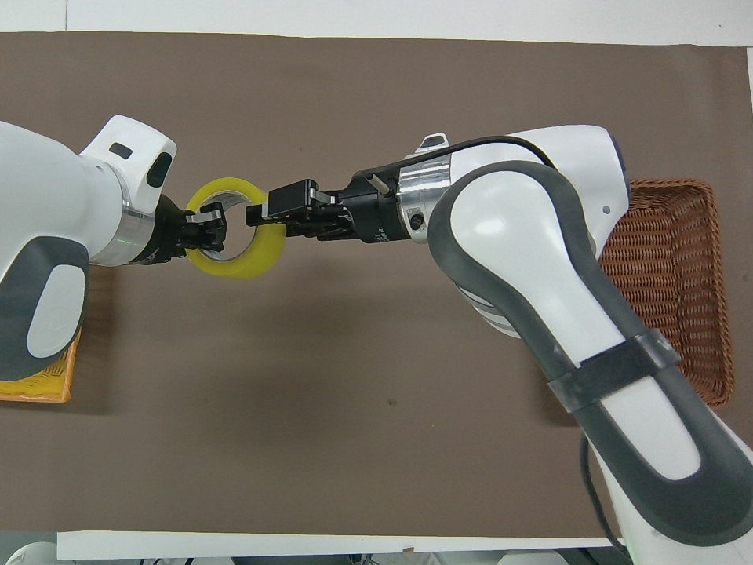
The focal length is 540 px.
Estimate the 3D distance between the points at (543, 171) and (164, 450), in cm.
69.4
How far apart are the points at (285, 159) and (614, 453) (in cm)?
67.3
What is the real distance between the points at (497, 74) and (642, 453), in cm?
74.6
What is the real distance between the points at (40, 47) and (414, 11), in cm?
62.1
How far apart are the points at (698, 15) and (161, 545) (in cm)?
122.0
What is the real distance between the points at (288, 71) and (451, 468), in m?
0.684
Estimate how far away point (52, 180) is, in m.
0.363
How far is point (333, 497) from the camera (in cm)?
82.0
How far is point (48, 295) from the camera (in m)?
0.366
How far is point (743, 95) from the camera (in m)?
0.882
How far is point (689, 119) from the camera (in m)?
0.880
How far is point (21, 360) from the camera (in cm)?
36.7
